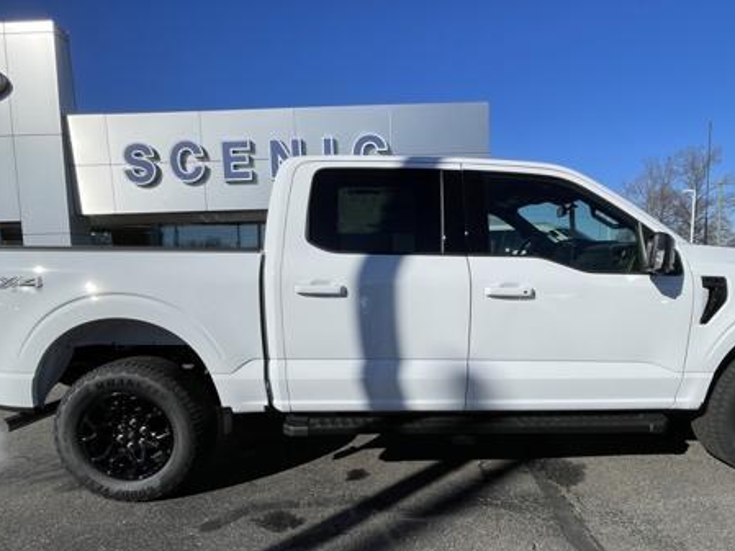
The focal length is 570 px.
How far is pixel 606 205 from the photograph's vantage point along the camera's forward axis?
3575 mm

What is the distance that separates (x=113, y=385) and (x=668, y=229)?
11.5 ft

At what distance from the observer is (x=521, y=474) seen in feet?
12.3

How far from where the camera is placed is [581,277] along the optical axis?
3389 mm

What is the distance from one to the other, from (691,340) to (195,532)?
318cm

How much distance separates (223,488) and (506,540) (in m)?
1.89

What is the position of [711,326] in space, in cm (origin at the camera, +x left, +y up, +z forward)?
(-217, -32, 346)

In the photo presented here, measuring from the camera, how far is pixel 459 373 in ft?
11.2

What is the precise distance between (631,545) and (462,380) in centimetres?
126

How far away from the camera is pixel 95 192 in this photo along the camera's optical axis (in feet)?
61.9

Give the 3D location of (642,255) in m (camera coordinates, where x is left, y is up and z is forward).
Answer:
(-1.71, 0.12, 3.45)

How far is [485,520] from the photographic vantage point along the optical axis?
3.14 metres

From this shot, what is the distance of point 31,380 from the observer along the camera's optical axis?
3479 mm

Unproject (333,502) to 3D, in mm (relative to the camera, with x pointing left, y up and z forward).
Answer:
(210, -1413, 3464)

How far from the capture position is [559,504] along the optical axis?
130 inches

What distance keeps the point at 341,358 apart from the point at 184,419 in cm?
100

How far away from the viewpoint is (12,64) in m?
18.6

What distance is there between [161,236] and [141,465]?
20.1 m
